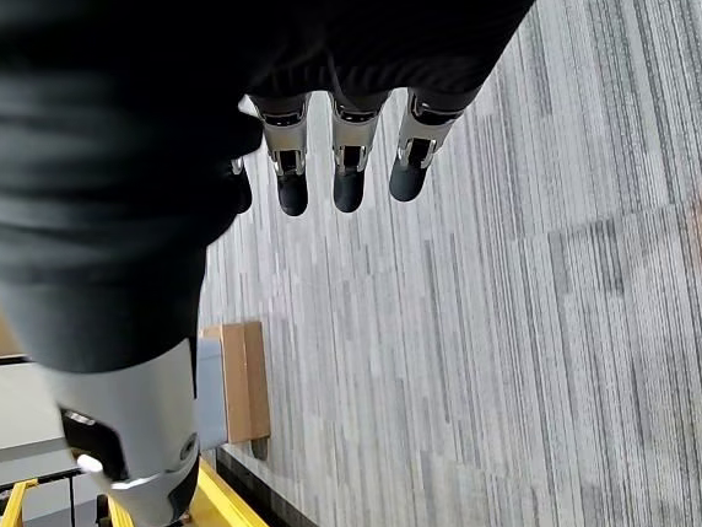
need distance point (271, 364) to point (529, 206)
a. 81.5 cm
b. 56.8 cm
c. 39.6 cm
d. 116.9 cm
a. 81.5 cm
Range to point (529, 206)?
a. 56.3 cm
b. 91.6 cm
a. 56.3 cm
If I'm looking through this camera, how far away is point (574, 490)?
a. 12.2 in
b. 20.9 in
b. 20.9 in
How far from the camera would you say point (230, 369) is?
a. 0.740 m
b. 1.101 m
b. 1.101 m
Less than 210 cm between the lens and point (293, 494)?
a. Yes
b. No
a. Yes
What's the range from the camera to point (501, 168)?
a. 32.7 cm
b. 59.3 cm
b. 59.3 cm
